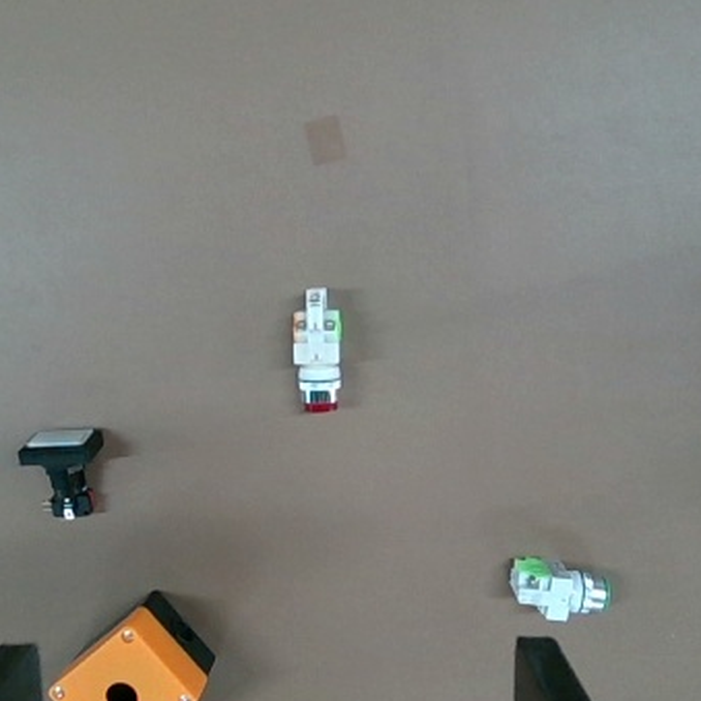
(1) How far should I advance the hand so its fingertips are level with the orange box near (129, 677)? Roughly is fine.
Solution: 14 in.
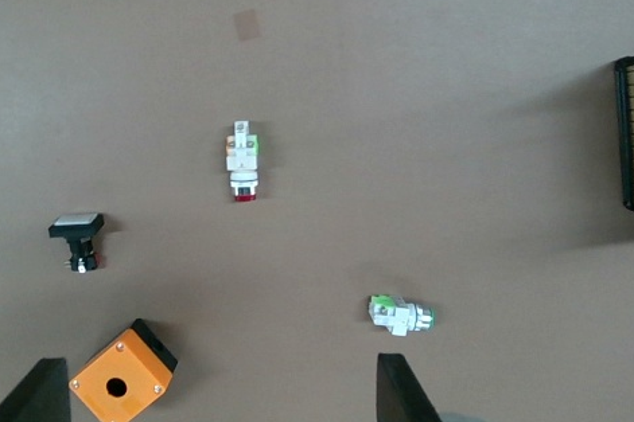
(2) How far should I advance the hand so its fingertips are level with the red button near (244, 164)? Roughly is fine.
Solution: 15 in.
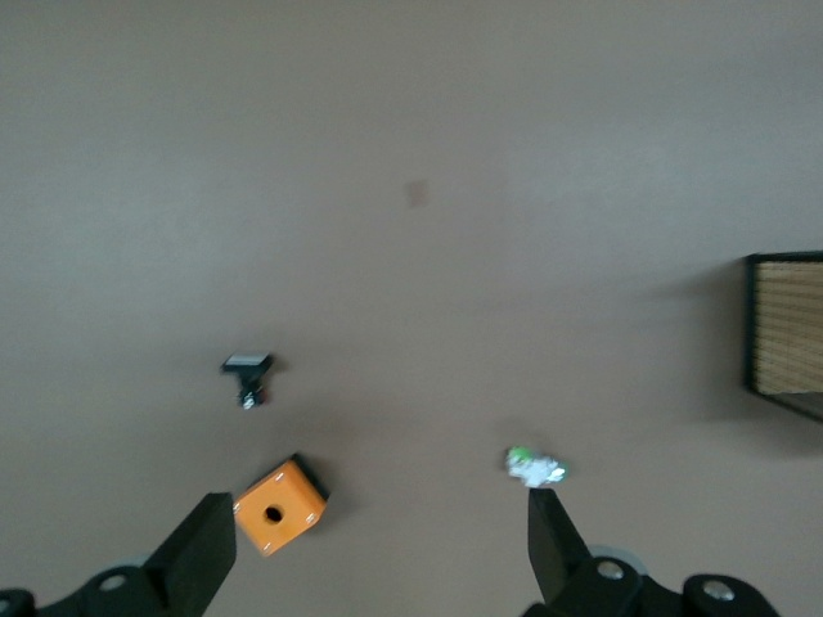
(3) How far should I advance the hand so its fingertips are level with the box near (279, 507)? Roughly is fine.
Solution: 15 in.
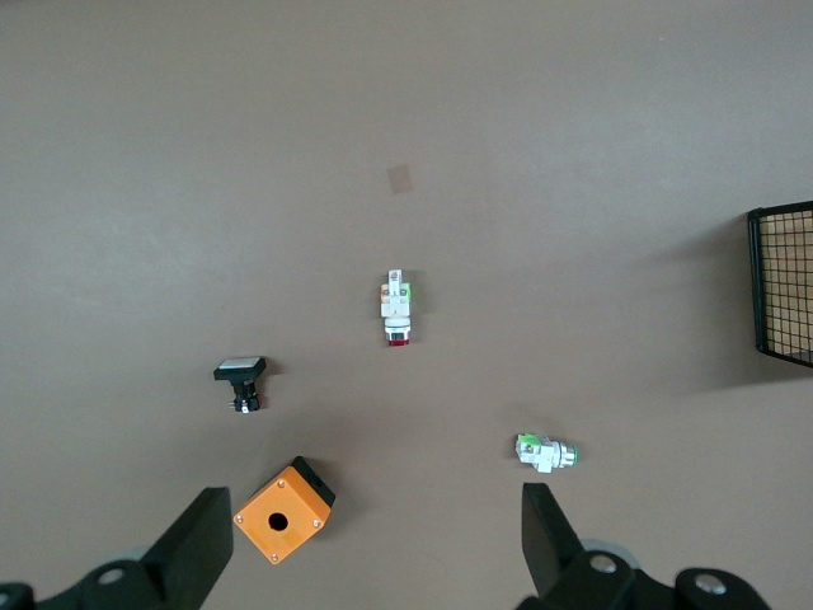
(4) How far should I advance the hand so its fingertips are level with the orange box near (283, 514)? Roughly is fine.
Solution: 14 in.
